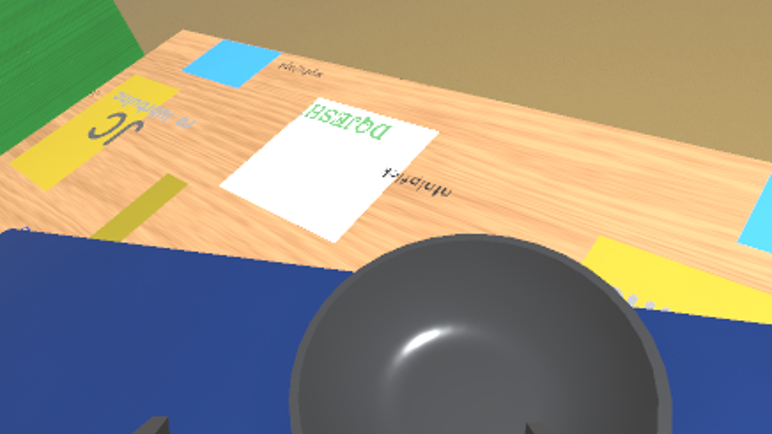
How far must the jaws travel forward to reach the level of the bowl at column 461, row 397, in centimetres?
Approximately 4.5 centimetres
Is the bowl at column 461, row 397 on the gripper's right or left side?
Right
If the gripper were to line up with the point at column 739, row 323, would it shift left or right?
Right
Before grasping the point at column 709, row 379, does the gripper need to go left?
No
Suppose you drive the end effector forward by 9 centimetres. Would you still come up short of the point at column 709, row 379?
No
